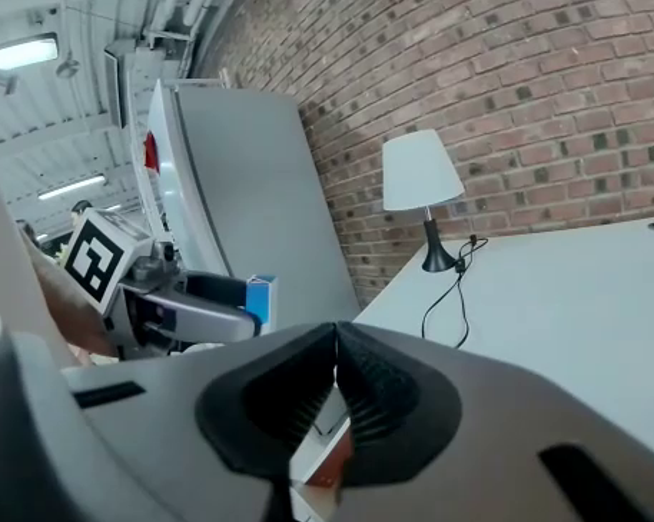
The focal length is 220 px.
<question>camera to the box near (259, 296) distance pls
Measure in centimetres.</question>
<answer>18.1 cm</answer>
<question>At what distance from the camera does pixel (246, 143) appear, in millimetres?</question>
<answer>654 mm</answer>
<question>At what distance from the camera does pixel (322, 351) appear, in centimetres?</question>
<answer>10.4 cm</answer>
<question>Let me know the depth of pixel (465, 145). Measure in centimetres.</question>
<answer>51.7 cm</answer>
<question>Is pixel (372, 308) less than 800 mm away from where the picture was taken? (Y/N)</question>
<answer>Y</answer>
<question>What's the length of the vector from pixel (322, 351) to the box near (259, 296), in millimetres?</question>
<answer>95 mm</answer>
